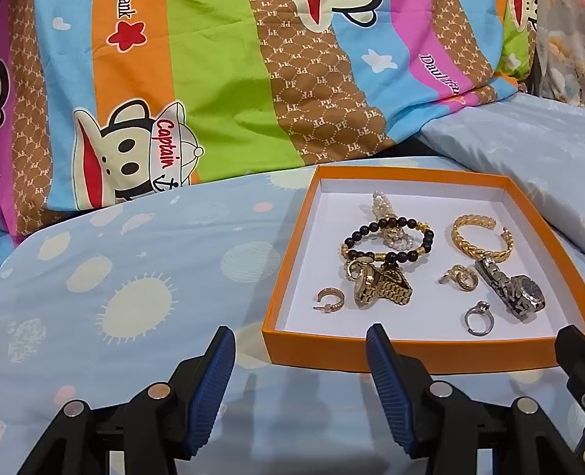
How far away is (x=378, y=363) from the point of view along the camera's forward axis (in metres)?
0.10

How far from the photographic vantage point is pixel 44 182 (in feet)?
1.26

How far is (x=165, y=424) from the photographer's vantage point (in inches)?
2.52

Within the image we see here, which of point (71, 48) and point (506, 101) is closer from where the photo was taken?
point (71, 48)

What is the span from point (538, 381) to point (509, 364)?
2.6cm

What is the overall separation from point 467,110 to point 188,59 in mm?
484

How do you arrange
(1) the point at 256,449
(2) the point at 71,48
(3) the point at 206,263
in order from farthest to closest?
(2) the point at 71,48 → (3) the point at 206,263 → (1) the point at 256,449

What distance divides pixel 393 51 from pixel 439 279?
48.2 cm

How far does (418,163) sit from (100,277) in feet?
1.28

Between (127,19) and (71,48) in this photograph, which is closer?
(71,48)

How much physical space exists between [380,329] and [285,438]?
0.239ft

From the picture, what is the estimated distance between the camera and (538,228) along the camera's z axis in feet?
0.66

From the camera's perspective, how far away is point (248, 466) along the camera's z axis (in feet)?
0.37

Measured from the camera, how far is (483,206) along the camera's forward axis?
0.900 feet

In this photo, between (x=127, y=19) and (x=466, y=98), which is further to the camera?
(x=466, y=98)

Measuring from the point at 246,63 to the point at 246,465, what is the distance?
0.49 meters

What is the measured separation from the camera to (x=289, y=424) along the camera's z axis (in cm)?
13.1

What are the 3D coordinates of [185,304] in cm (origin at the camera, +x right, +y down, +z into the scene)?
(-7.7, 4.7, 20.7)

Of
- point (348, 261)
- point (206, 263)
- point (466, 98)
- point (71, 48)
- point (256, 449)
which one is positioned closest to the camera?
point (256, 449)

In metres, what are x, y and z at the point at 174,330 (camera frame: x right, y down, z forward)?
(-0.079, 0.061, 0.188)

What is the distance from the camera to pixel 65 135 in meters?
0.38

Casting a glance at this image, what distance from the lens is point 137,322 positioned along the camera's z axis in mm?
195

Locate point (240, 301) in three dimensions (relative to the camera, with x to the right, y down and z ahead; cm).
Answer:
(-3.6, 4.4, 20.6)
